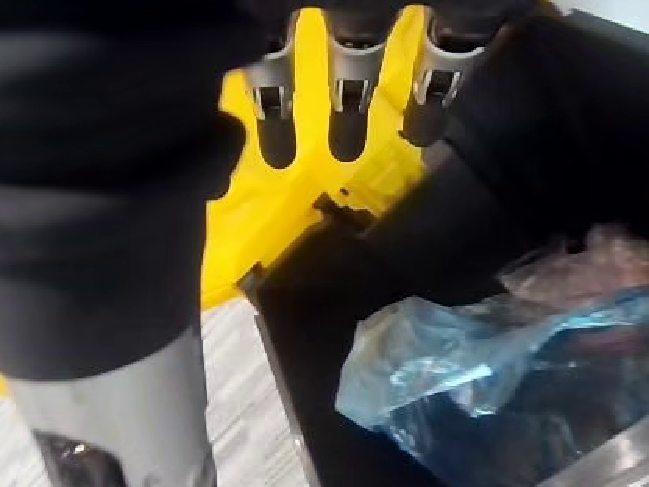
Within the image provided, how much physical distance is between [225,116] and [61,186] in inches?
1.09

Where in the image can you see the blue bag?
(503, 364)

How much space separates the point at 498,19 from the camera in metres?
0.111

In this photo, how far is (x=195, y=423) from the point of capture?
14.9 cm

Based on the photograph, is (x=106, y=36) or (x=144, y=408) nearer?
(x=106, y=36)

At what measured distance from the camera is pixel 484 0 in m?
0.074

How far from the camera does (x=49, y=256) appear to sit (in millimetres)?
67

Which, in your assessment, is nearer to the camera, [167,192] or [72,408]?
[167,192]

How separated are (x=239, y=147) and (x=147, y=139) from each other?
18mm

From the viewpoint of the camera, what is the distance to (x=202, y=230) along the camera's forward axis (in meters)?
0.085

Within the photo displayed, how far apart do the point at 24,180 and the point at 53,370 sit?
46mm

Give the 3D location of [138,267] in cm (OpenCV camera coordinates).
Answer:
(-3.2, 0.4, 7.8)

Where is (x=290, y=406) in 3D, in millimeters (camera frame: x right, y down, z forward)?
(-26, 123, 350)

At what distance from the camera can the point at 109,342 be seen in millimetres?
89

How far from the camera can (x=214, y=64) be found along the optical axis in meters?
0.065

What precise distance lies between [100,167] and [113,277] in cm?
2.1

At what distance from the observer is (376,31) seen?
0.541 feet
